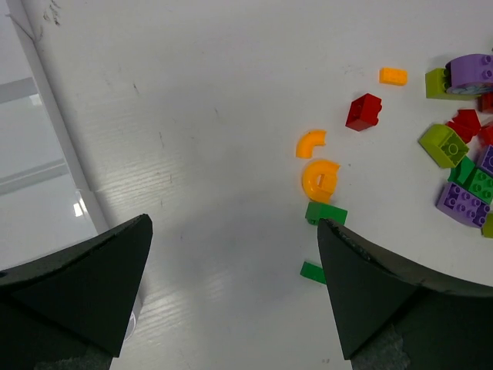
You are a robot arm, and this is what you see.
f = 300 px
If the photo were read like a map with north at the top, which of the red brick located at column 363, row 112 or the green brick located at column 325, row 212 would be further south?
A: the green brick
B: the red brick
=> A
If the image is revealed gradually from the bottom up, which of the green brick located at column 325, row 212 or the red brick located at column 363, row 112 appears first?
A: the green brick
B: the red brick
=> A
